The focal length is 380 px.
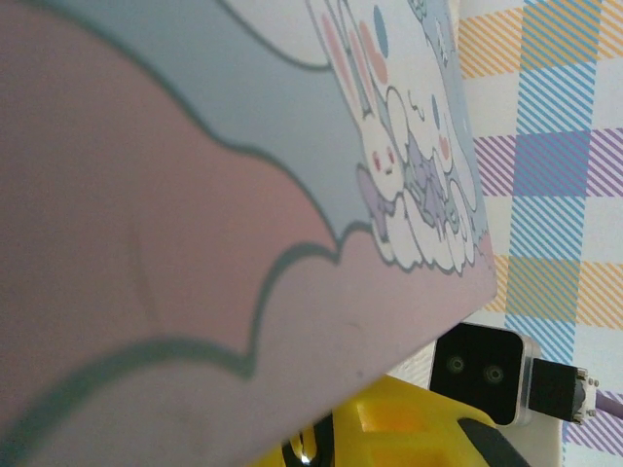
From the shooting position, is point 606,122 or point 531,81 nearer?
point 606,122

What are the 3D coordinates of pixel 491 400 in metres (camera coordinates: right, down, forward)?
(0.083, 0.075, 0.170)

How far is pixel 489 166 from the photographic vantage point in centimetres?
56.8

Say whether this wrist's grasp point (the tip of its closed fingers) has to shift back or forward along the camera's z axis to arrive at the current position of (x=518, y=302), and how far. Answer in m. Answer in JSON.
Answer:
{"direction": "forward", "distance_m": 0.469}

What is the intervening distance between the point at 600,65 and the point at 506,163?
0.16 meters

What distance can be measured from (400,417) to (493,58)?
2.030 feet

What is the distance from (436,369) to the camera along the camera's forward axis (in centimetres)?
19.0

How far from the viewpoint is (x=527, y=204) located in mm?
547

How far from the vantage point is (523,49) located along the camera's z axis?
1.748 ft

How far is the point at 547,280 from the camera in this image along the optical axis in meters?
0.54

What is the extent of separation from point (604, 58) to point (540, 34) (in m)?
0.09

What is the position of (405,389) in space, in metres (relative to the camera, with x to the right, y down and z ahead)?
(0.019, 0.029, 0.072)

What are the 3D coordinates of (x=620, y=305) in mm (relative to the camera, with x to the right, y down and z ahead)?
(417, 93, 501)

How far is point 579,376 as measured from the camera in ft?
0.53

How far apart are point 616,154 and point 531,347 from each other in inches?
18.33

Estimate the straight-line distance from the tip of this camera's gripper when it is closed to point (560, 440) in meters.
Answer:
0.14

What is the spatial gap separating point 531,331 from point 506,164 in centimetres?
24.7

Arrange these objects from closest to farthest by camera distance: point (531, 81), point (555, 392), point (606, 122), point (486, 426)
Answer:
point (486, 426) → point (555, 392) → point (606, 122) → point (531, 81)

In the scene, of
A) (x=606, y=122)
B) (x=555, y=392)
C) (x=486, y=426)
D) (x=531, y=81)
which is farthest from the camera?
(x=531, y=81)

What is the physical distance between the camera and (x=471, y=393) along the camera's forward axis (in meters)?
0.18

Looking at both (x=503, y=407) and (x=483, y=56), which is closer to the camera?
(x=503, y=407)

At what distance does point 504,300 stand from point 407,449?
591mm

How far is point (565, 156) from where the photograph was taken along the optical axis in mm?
518

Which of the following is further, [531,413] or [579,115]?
[579,115]

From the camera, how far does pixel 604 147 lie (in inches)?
19.54

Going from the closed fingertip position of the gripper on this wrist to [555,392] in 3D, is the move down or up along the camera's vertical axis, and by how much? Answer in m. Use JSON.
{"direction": "down", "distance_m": 0.032}

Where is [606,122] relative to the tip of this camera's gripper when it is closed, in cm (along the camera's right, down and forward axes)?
(39.1, -18.2, 40.0)
